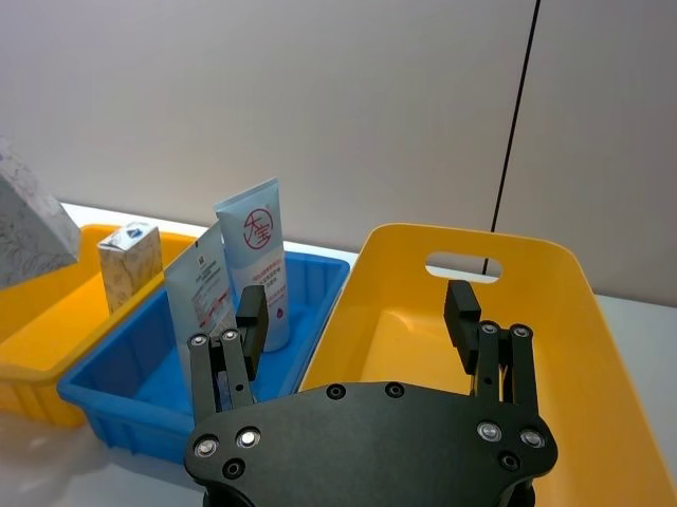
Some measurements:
The point at [208, 308] or the point at [550, 256], farther from camera?
[1] the point at [550, 256]
[2] the point at [208, 308]
[1] the point at [550, 256]
The point at [572, 312] or the point at [504, 207], farther from camera?
[1] the point at [504, 207]
[2] the point at [572, 312]
[1] the point at [504, 207]
The point at [346, 316] or the point at [451, 90], farther from camera?
[1] the point at [346, 316]
[2] the point at [451, 90]
[2] the point at [451, 90]
Depth of the point at [485, 252] from the viewer?
[1] 67.9 cm
[2] 40.2 cm
[2] 40.2 cm
